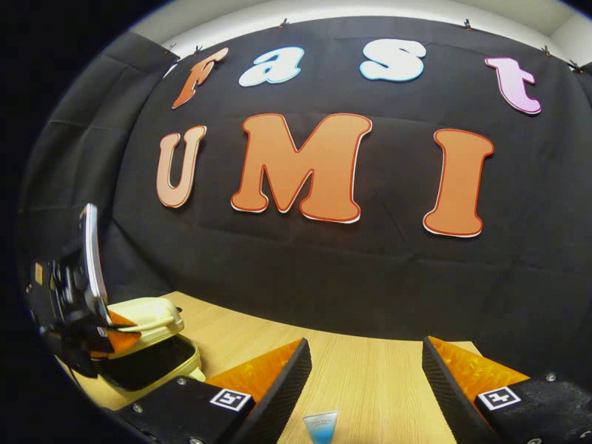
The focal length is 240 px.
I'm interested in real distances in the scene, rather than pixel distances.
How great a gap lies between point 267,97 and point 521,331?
1.100 meters

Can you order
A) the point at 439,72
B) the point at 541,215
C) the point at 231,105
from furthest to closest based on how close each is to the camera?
the point at 231,105 > the point at 439,72 > the point at 541,215

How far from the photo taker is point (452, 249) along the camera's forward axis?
1.518 ft

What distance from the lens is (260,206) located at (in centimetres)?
60.6

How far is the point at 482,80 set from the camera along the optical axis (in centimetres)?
38.4

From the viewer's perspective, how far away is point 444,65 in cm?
42.1

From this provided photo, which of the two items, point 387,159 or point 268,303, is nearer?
point 387,159

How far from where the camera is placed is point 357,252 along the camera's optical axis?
1.768ft

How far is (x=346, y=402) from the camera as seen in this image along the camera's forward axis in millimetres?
319

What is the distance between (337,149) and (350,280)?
0.358m

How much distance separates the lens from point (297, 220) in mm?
577

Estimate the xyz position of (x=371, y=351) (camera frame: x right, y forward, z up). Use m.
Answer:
(0.173, 0.502, -0.378)

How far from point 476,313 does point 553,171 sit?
0.512 m

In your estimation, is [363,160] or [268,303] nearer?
[363,160]

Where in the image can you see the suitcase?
(150, 348)

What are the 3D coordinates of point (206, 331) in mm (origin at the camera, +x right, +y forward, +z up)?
(-272, 563, -326)

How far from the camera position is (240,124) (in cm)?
63.1

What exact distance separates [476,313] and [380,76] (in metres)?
0.776

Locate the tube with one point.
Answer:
[322,428]
